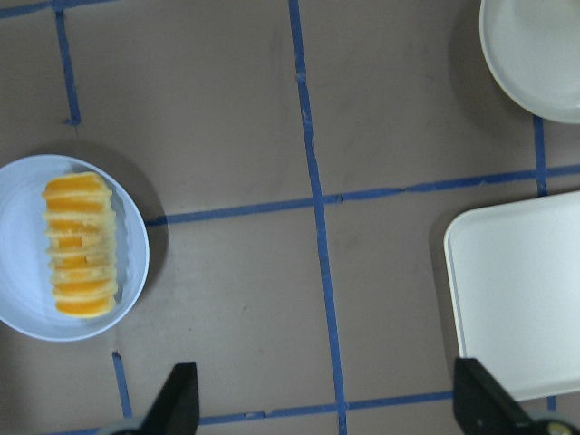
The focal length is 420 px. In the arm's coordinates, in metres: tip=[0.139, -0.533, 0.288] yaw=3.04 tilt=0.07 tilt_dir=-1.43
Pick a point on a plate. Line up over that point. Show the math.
Plate: at (27, 303)
Spot straight below the gripper: (310, 263)
Error right in the image ≈ -0.310 m
Error up in the image ≈ -0.039 m
Image right, in the arm's axes = (cos(yaw), sin(yaw)) = (cos(3.04), sin(3.04)) = (-0.995, 0.101)
Image up, in the arm's axes = (-sin(yaw), cos(yaw)) = (-0.101, -0.995)
Move = error right * image right + error up * image up = -0.310 * (-0.995, 0.101) + (-0.039) * (-0.101, -0.995) = (0.312, 0.007) m
Goal = tip + move = (0.139, -0.533) + (0.312, 0.007) = (0.451, -0.526) m
Length of the move = sqrt(0.312^2 + 0.007^2) = 0.312 m
Lined up to begin with (within 0.02 m)? 0.312 >= 0.02, so no
